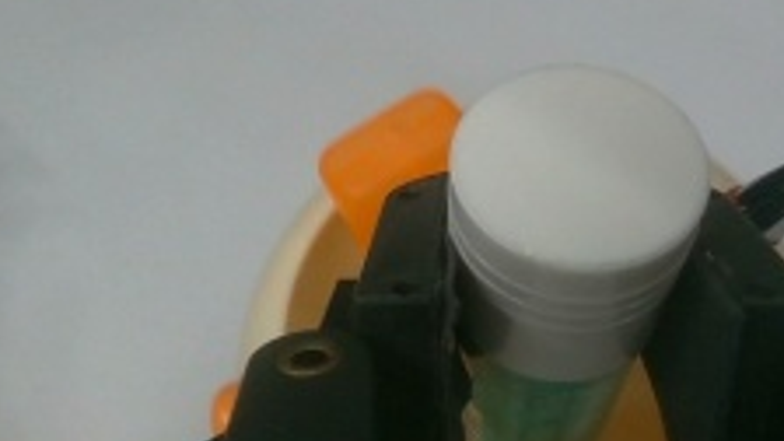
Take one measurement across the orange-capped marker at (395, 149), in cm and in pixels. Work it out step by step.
Physical size ≈ 2.6 cm
Opposite edges: (338, 207), (447, 98)
Size in the image = sqrt((447 - 338)^2 + (207 - 98)^2) = 154 px
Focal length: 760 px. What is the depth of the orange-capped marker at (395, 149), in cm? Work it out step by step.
Depth = focal length * physical size / size in the image = 760 * 2.6 / 154 = 12.8 cm
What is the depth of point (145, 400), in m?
0.233
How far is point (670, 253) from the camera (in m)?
0.072
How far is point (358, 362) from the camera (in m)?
0.069
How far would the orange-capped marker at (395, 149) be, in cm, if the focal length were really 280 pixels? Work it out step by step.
Depth = focal length * physical size / size in the image = 280 * 2.6 / 154 = 4.7 cm
